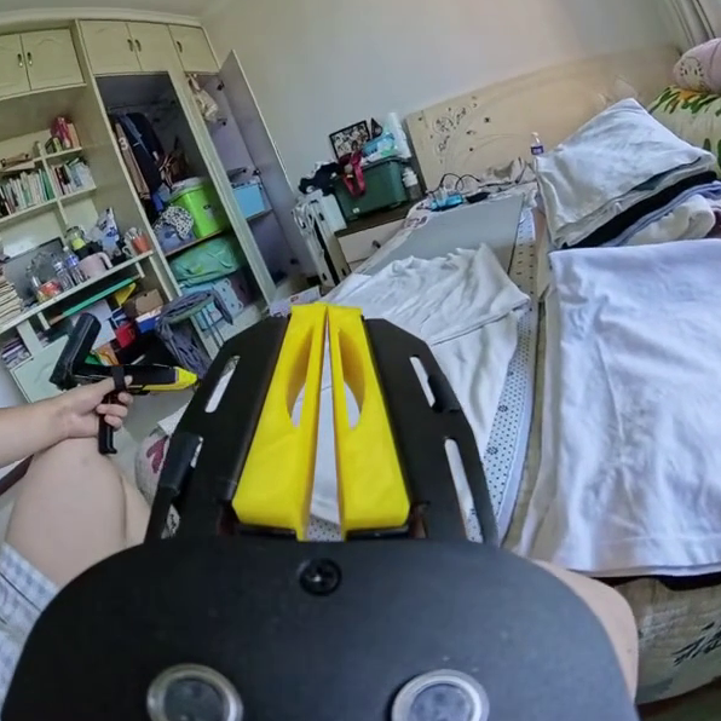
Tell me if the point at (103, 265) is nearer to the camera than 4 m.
yes

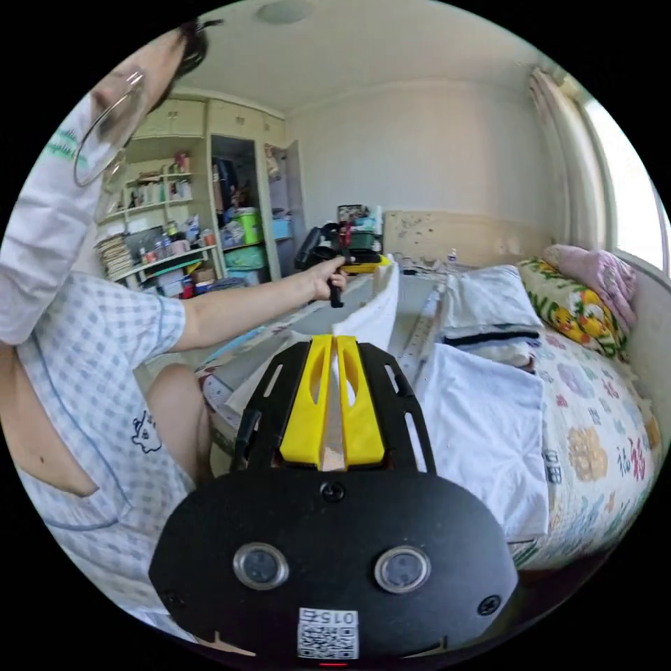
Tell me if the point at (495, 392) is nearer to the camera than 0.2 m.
no

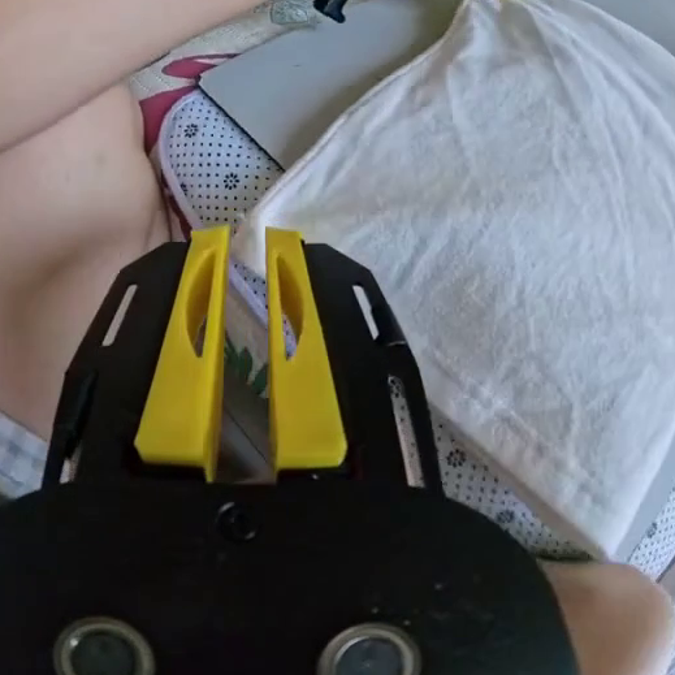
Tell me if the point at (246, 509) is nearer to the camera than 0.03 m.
no

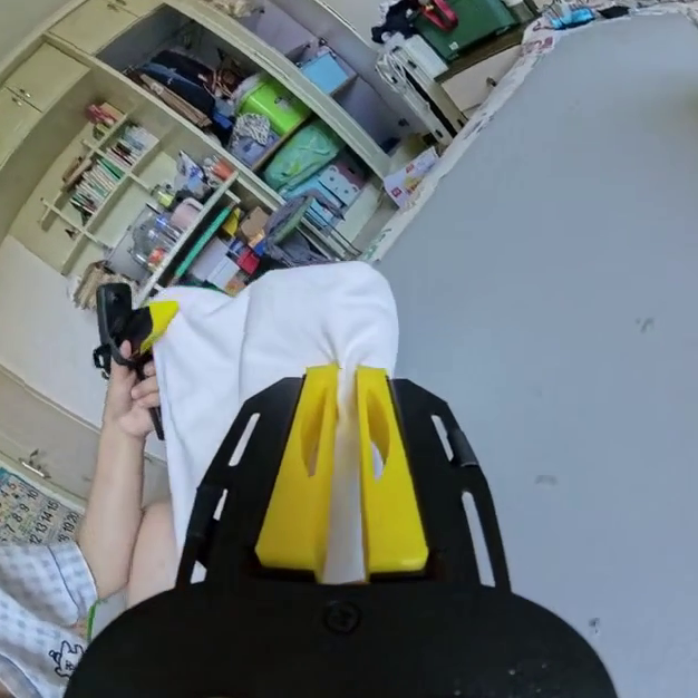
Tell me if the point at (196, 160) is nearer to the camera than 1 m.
no

